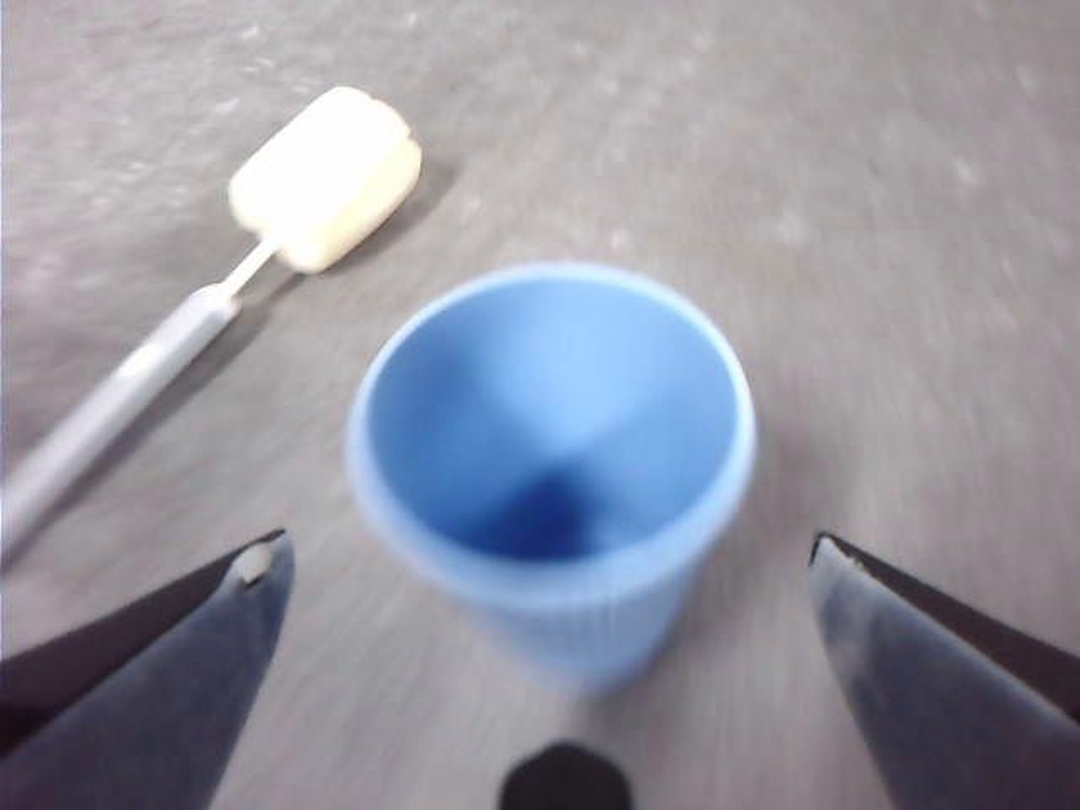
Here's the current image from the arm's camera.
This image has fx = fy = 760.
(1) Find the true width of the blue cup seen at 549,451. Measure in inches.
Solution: 3.2
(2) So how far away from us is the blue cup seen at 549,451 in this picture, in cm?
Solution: 21.7
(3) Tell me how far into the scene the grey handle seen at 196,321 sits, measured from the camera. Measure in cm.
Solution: 30.0
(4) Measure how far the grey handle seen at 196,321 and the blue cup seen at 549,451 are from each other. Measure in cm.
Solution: 16.8
